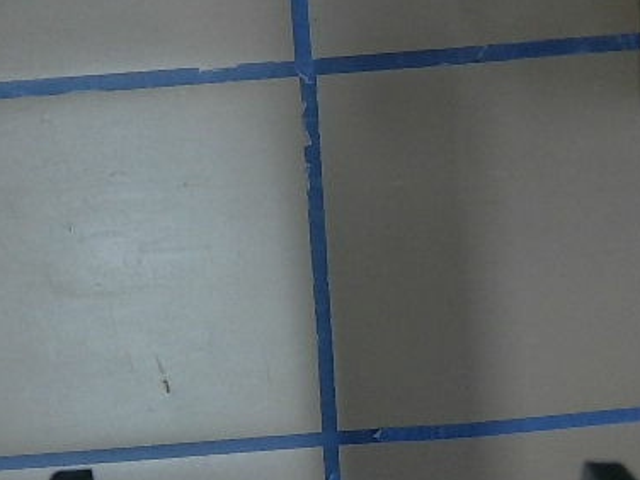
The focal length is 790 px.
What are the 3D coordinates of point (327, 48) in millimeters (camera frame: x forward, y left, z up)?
(459, -5, 112)

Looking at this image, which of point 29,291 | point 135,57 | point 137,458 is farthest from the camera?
point 137,458

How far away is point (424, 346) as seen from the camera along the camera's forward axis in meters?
0.508

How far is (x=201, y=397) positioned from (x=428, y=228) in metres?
0.179

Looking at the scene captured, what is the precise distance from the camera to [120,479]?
515 mm

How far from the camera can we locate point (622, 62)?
47.4 cm

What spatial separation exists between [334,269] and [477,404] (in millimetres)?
129

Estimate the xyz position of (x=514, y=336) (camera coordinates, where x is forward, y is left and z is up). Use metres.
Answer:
(0.511, -0.123, -0.060)

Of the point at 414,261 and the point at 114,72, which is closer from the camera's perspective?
the point at 114,72

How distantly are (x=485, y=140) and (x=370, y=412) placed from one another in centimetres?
18.7

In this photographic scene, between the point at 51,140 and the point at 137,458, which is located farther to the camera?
the point at 137,458

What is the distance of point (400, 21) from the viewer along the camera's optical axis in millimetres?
459

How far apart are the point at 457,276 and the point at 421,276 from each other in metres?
0.022

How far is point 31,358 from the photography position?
0.492 m

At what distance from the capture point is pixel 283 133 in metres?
0.469

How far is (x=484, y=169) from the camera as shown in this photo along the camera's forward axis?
0.484 meters

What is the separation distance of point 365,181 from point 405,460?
187 mm

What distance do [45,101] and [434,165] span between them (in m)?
0.236

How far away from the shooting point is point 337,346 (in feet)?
1.654

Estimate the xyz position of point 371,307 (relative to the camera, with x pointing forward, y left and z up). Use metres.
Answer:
(0.500, -0.032, -0.042)

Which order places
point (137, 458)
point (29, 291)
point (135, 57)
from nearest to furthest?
point (135, 57), point (29, 291), point (137, 458)

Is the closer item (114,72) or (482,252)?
(114,72)

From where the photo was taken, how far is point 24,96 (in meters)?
0.453
